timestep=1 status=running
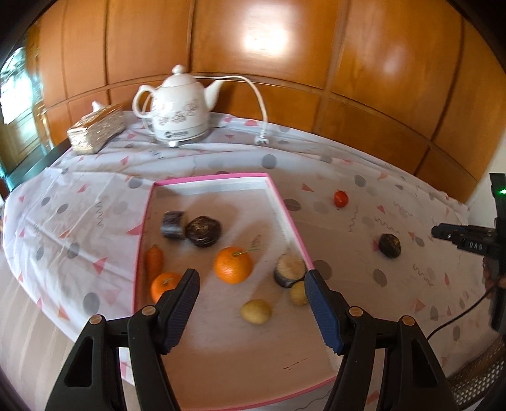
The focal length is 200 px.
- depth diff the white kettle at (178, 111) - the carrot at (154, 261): 165 mm
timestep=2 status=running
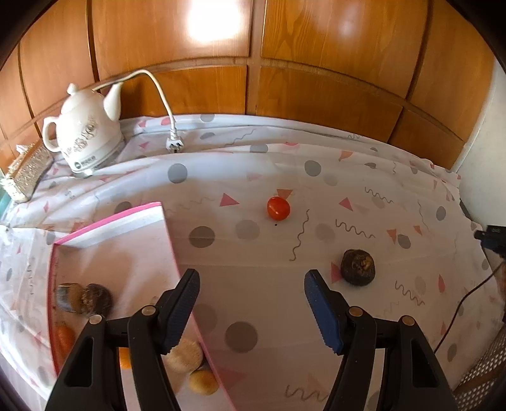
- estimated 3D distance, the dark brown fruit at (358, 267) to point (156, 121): 467 mm
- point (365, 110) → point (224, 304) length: 488 mm
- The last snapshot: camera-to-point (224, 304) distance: 179 mm
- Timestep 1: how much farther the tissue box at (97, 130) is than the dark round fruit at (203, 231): 146 mm
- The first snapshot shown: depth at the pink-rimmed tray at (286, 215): 256 mm
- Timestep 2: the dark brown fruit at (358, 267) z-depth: 194 mm
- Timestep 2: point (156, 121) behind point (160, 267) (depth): 168 mm
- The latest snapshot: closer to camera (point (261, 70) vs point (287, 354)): Point (287, 354)
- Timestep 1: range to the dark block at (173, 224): 219 mm
